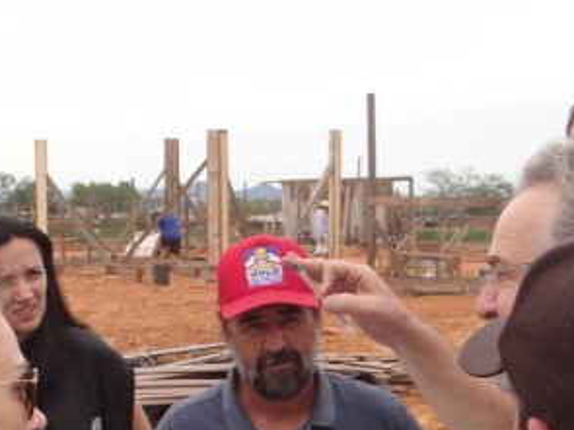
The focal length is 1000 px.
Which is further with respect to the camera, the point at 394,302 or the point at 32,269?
the point at 32,269

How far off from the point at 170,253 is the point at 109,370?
18.0m

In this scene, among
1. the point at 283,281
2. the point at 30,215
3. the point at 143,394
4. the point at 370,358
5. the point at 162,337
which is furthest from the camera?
the point at 30,215

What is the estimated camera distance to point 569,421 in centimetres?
113

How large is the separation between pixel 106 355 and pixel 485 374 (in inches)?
85.2

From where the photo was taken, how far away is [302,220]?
1954 cm

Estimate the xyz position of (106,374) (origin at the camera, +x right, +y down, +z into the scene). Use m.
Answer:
(-0.66, 0.58, 3.56)

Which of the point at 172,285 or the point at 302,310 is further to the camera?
the point at 172,285

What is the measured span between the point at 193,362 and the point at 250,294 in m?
7.07

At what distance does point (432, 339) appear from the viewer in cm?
244

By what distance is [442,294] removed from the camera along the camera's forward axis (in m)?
19.7

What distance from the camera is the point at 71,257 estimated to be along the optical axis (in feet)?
82.6

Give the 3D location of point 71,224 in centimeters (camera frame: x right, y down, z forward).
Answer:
(-719, 34, 3256)

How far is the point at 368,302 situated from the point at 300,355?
0.59 m

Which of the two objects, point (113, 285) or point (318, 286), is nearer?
point (318, 286)

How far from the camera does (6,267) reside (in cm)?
352

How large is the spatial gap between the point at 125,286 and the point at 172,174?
2.56m

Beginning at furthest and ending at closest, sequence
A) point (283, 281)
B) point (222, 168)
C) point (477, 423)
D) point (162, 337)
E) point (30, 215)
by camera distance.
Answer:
point (30, 215), point (222, 168), point (162, 337), point (283, 281), point (477, 423)

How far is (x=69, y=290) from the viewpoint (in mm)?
18948

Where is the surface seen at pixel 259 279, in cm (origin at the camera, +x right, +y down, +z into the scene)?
(-9, 20, 304)

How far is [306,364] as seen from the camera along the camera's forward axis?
2970 millimetres

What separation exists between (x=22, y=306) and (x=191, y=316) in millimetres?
12181

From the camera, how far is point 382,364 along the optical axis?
10.7 metres
